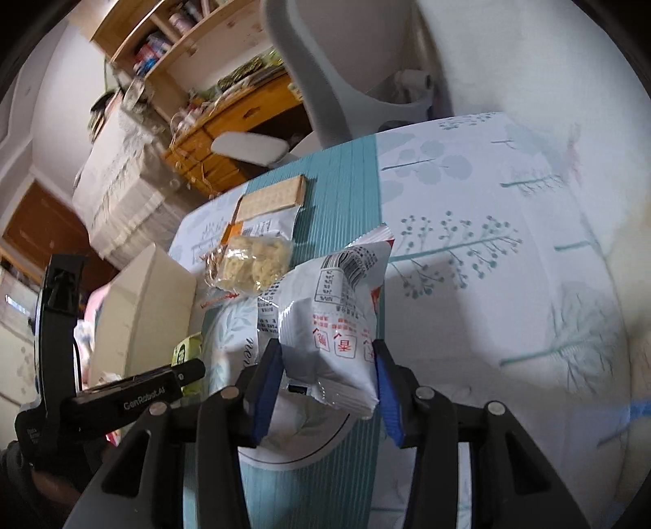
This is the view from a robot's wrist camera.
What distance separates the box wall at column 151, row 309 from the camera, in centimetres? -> Approximately 24.1 cm
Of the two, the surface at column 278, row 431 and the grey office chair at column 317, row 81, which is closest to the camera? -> The surface at column 278, row 431
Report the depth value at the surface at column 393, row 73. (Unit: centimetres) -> Approximately 35.5 cm
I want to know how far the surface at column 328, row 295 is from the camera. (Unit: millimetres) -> Approximately 111 mm
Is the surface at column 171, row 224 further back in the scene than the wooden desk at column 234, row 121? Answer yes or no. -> Yes
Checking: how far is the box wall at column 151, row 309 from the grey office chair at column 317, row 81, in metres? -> Approximately 0.375 m
